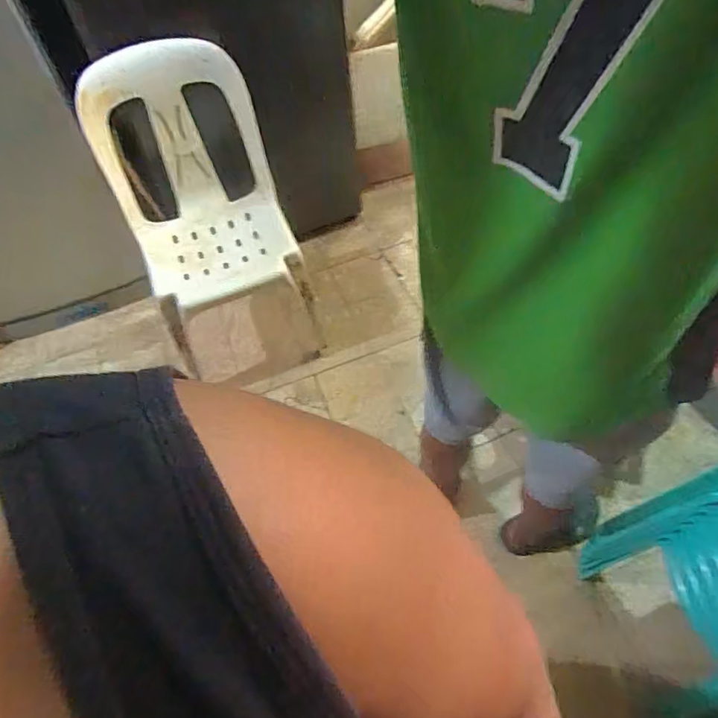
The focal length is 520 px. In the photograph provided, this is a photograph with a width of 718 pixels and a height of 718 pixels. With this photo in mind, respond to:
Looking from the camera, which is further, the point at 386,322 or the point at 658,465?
the point at 386,322

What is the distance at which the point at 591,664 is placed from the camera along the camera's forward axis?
1079 mm

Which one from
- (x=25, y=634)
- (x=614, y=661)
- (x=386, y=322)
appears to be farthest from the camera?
(x=386, y=322)

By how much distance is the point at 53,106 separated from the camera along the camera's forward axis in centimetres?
117.0

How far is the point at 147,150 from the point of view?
128.2cm

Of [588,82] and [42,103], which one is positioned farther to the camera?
[42,103]

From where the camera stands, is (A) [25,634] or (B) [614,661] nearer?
(A) [25,634]

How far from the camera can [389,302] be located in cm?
164.4

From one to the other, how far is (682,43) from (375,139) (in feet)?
4.83

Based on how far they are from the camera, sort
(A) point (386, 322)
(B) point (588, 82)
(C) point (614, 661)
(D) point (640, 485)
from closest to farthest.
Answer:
(B) point (588, 82)
(C) point (614, 661)
(D) point (640, 485)
(A) point (386, 322)

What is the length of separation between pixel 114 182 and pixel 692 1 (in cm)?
130.9

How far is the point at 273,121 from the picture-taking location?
1.70 m

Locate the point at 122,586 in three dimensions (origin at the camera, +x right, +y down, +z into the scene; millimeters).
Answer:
(-56, 54, 122)

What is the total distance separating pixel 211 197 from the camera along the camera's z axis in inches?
53.60

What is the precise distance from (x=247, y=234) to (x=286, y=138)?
0.59 m

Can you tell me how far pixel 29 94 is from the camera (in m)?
1.14

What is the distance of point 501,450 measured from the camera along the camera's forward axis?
131.9 centimetres

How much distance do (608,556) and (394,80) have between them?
53.01 inches

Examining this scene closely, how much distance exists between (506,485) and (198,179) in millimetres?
1096

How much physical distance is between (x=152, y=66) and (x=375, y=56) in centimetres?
63.0

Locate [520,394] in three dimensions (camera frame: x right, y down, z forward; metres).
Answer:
(0.217, 0.048, 0.697)

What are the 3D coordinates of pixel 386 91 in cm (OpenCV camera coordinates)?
(8.3, -79.7, 154.4)

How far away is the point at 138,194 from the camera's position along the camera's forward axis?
134.0 centimetres
